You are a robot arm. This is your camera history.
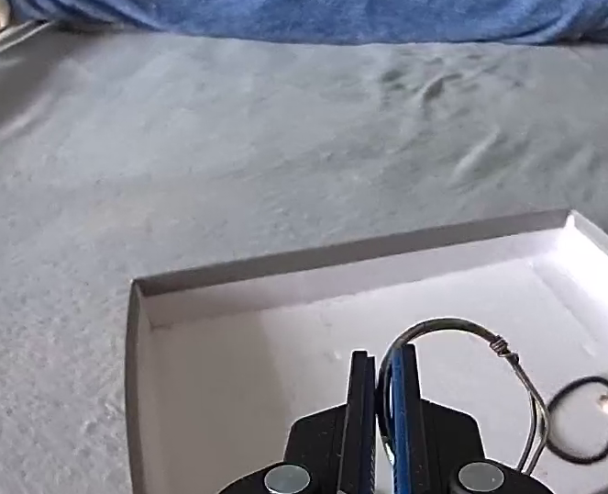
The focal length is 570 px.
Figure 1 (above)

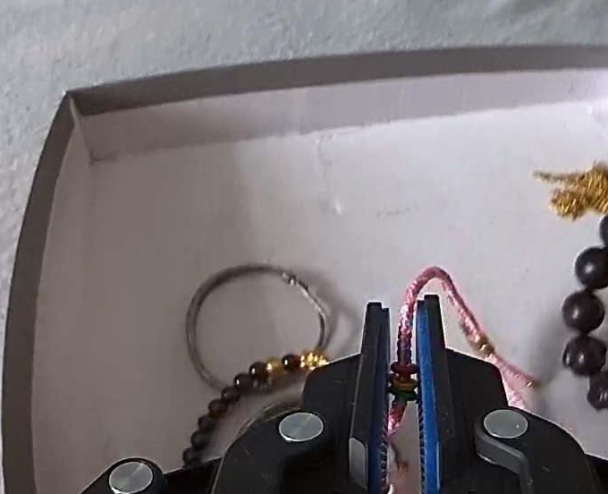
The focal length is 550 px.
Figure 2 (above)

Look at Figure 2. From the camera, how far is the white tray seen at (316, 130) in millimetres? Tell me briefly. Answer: I'd say 239 millimeters.
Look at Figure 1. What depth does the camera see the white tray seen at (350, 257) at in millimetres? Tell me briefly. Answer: Looks like 331 millimeters.
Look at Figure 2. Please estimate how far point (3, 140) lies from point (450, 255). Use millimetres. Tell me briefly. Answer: My estimate is 212 millimeters.
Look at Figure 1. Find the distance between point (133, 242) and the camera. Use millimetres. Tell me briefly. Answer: The depth is 395 millimeters.
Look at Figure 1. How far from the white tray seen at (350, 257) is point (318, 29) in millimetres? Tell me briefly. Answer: I get 658 millimeters.
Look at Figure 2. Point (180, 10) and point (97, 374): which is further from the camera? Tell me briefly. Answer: Point (180, 10) is the more distant one.
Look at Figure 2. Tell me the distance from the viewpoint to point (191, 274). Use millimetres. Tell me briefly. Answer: Its depth is about 190 millimeters.
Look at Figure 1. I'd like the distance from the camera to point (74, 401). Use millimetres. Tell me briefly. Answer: Maybe 276 millimeters.
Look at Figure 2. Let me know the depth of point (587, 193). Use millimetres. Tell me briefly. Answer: It's 212 millimeters away.
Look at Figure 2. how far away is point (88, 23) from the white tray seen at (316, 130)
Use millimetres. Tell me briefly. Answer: ~190 millimeters
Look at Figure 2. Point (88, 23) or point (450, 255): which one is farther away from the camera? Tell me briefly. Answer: Looks like point (88, 23).
